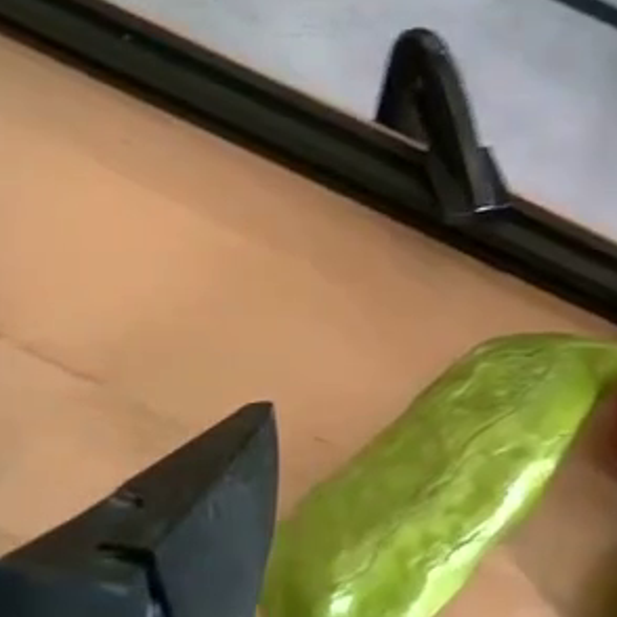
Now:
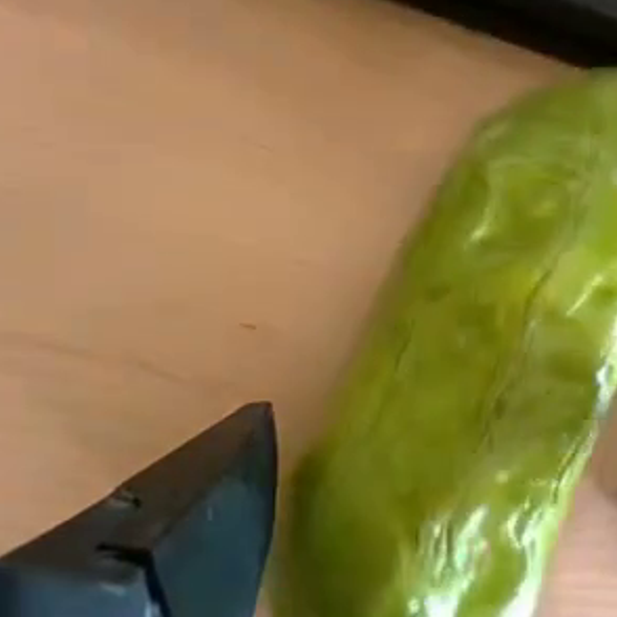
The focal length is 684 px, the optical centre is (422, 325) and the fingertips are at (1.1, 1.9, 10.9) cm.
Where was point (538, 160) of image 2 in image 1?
[506, 368]
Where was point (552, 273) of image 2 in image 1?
[489, 429]
